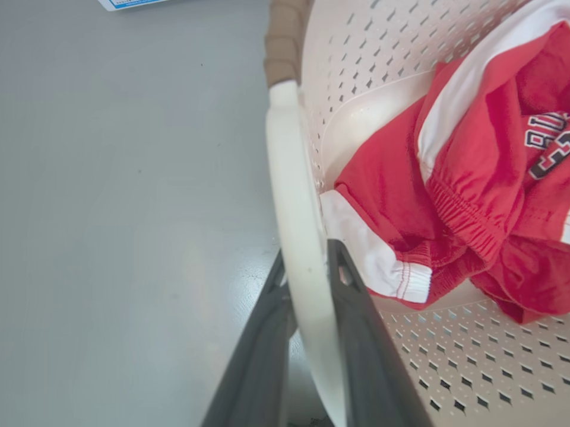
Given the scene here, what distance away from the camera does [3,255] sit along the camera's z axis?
235mm

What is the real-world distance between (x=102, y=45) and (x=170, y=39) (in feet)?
0.16

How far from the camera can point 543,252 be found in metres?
0.17

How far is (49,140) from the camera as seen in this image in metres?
0.22

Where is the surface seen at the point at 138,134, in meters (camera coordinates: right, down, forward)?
(-0.107, -0.058, 0.220)

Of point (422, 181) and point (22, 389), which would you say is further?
point (22, 389)

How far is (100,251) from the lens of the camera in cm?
23.2

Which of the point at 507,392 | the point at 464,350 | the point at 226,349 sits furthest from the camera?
the point at 226,349

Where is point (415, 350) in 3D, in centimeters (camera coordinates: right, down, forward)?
(8.1, 8.6, 17.4)

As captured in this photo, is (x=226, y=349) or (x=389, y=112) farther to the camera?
(x=226, y=349)

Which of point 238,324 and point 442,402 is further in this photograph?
point 238,324

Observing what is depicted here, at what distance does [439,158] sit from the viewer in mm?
159

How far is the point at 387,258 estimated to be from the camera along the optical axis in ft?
0.52

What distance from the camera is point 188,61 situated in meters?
0.21

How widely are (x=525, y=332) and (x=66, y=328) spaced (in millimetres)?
330

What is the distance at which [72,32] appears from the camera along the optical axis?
211 millimetres

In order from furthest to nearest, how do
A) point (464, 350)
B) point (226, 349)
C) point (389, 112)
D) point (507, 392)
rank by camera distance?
point (226, 349) > point (389, 112) > point (464, 350) > point (507, 392)

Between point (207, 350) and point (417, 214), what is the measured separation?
190 millimetres

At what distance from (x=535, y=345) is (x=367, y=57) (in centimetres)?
19.6

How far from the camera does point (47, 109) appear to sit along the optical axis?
219mm

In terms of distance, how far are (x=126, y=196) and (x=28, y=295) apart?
11.1cm

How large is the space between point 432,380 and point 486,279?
0.258ft

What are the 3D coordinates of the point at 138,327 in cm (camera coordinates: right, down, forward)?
(-11.3, 8.8, 23.7)
